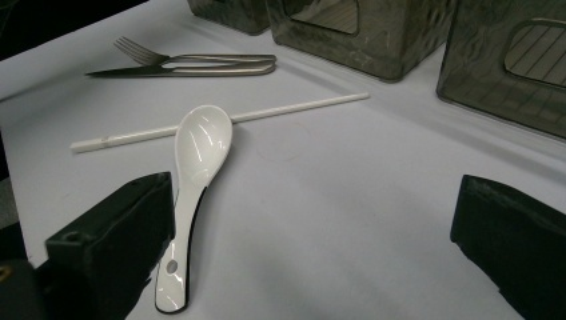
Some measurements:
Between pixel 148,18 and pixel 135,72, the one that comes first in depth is pixel 135,72.
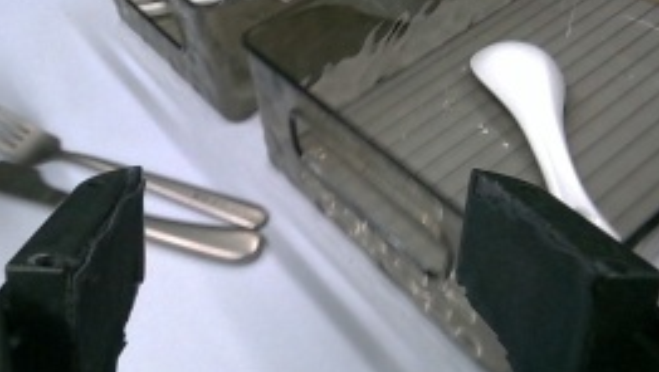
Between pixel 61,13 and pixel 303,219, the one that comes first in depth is pixel 303,219.
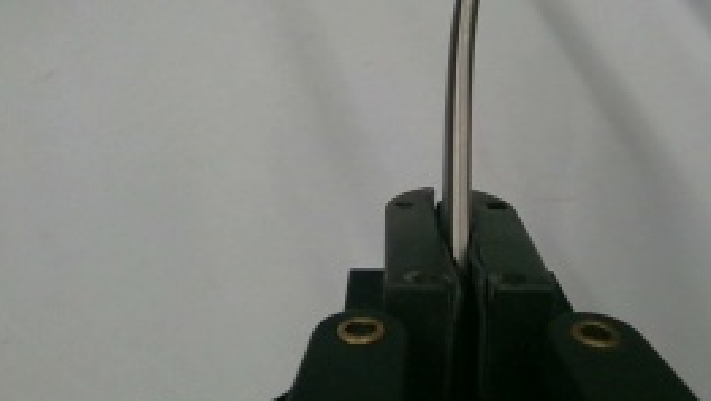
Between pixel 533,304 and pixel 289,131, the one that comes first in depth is pixel 533,304.
